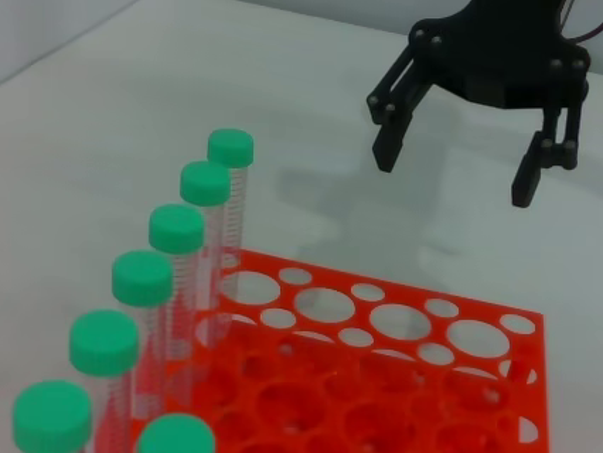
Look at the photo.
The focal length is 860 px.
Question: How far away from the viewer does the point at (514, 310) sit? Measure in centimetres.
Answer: It's about 41.7cm away.

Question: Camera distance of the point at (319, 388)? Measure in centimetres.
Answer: Around 35.0cm.

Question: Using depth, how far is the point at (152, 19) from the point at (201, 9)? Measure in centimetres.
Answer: I'd say 6.3cm.

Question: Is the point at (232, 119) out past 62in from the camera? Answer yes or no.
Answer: no

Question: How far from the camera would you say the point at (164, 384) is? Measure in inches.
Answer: 13.2in from the camera.

